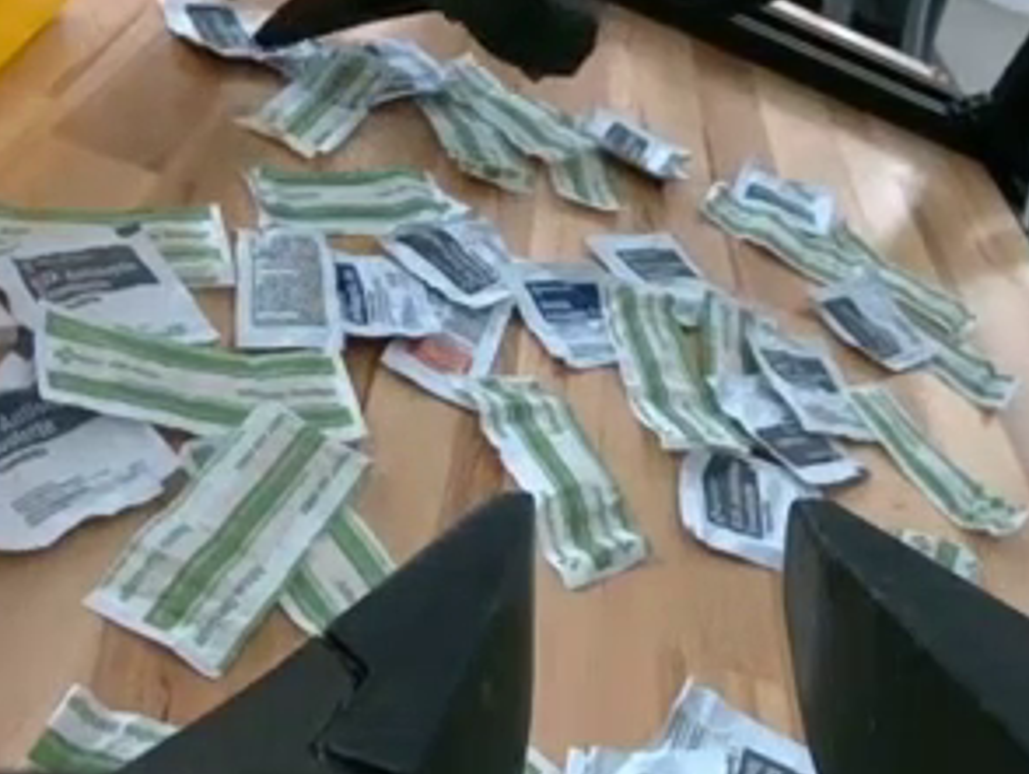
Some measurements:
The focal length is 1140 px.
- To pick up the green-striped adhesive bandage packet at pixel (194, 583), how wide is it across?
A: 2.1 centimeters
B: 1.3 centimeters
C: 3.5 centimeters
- C
